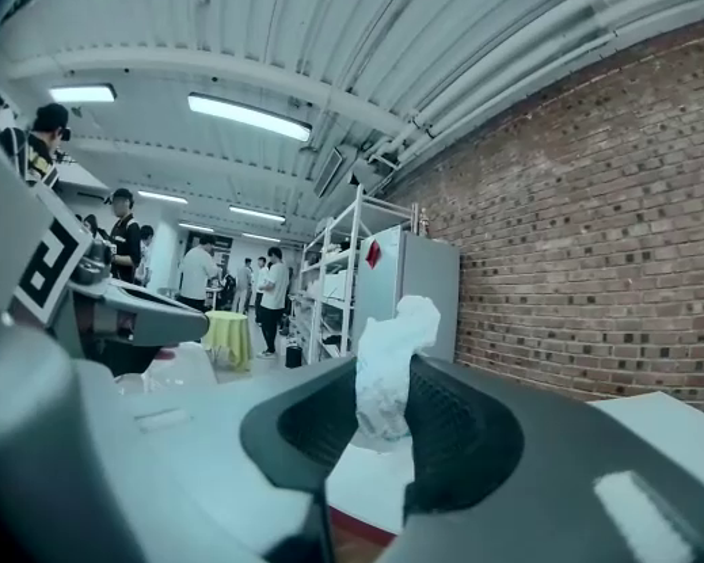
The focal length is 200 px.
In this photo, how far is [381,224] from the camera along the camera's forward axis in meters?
1.98

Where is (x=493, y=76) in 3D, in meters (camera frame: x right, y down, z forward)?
(0.911, -1.389, 0.779)

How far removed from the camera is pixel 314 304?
2609mm

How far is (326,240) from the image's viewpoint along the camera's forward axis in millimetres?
2368

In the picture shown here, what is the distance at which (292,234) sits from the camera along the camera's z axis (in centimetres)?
459.2

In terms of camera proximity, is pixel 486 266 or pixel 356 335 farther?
pixel 356 335

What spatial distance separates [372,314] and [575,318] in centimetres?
106.5

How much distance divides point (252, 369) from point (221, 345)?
1.653ft

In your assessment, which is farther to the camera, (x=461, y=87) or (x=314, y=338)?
(x=314, y=338)

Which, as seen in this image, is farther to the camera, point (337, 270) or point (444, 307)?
point (337, 270)

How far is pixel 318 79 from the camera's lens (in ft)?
4.16

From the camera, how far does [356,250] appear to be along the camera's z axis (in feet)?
5.02

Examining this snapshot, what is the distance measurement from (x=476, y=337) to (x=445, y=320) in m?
0.24

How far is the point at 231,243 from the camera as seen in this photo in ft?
15.50

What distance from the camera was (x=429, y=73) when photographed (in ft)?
3.48

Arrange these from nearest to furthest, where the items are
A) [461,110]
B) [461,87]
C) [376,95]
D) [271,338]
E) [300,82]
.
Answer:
1. [461,87]
2. [461,110]
3. [300,82]
4. [376,95]
5. [271,338]

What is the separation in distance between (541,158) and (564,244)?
53.0cm

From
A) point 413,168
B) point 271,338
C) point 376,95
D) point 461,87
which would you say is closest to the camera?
point 461,87

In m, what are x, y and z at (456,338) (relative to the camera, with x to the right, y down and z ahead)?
(0.697, 0.407, 1.282)

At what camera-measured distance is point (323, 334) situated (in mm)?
2335

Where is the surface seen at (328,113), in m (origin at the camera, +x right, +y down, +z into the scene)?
(-0.296, -1.682, 1.703)

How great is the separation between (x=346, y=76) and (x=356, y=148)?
2.868 ft

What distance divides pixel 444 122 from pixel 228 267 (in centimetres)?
519.0
